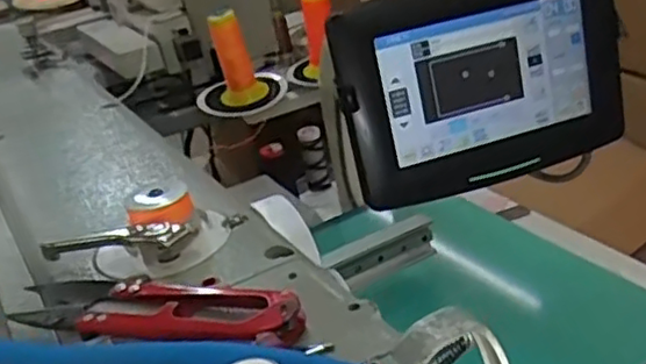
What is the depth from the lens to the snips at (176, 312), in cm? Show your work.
Edges: (8, 314), (306, 327)
True size across the view ≈ 10.0 cm
Size in pixels = √((306 − 8)² + (327 − 314)²) = 298 px
Focal length ≈ 720 px
Depth = focal length × true size / size in pixels = 720 × 10.0 / 298 = 24.2 cm
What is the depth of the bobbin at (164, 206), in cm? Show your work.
Edges: (125, 205), (193, 202)
True size across the view ≈ 2.7 cm
Size in pixels = √((193 − 125)² + (205 − 202)²) = 68 px
Depth = focal length × true size / size in pixels = 720 × 2.7 / 68 = 28.6 cm
